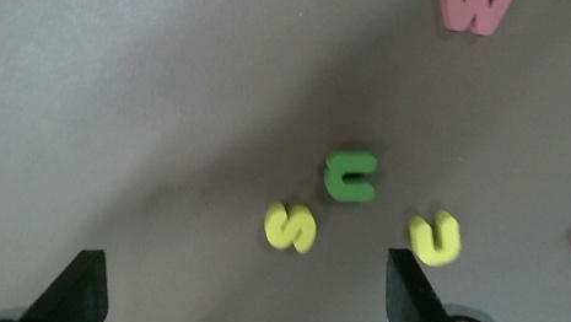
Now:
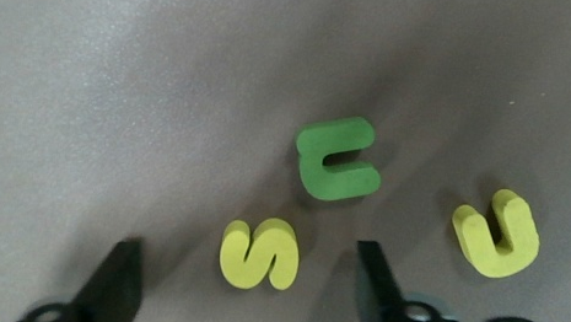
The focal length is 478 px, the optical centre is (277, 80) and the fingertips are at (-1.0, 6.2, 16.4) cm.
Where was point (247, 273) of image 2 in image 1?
[282, 239]
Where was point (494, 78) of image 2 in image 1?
[451, 142]
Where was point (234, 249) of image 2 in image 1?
[276, 222]
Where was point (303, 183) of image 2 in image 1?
[327, 187]
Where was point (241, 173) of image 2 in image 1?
[287, 174]
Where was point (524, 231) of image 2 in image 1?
[453, 239]
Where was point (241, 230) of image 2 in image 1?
[282, 210]
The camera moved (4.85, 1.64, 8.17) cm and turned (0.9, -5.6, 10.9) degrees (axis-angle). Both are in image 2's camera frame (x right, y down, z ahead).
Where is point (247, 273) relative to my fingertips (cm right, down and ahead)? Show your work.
Match in image 1: (282, 239)
Lens distortion: small
Corrected for the turn = (282, 239) rotated by (-0.9, 5.6, -10.9) degrees = (360, 240)
Shift in x = 360 − 247 = 113 px
Pixels from centre = 360 − 277 = 83 px
Depth = (focal length × move right − pixels from centre × move ahead) / shift = (478 × 4.85 − 83 × 8.17) / 113 = (2318.3 − 678.11) / 113 = 1640.19 / 113 = 14.5 cm
Right of the camera = (x − centre x) × depth / focal length = (247 − 277) × 14.5 / 478 = -0.9 cm
Down from the camera = (y − centre y) × depth / focal length = (273 − 80) × 14.5 / 478 = 5.9 cm
Offset = (right, down, depth) − fingertips = (-0.9, 5.9, 14.5) − (-1.0, 6.2, 16.4) = (0.1, -0.3, -1.9) cm
Is that point where the fingertips would close? yes
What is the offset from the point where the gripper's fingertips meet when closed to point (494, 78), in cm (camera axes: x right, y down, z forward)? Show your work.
Match in image 1: (451, 142)
Lens distortion: small
Corrected for the turn = (451, 142) rotated by (-0.9, 5.6, -10.9) degrees = (516, 112)
Shift in y = 112 − 78 = 34 px
Pixels from centre = 112 − 80 = 32 px
Depth = (focal length × move down − pixels from centre × move ahead) / shift = (478 × 1.64 − 32 × 8.17) / 34 = (783.92 − 261.44) / 34 = 522.48 / 34 = 15.4 cm
Right of the camera = (x − centre x) × depth / focal length = (494 − 277) × 15.4 / 478 = 7.0 cm
Down from the camera = (y − centre y) × depth / focal length = (78 − 80) × 15.4 / 478 = -0.1 cm
Offset = (right, down, depth) − fingertips = (7.0, -0.1, 15.4) − (-1.0, 6.2, 16.4) = (8.0, -6.3, -1.0) cm
Is that point where the fingertips would close? no
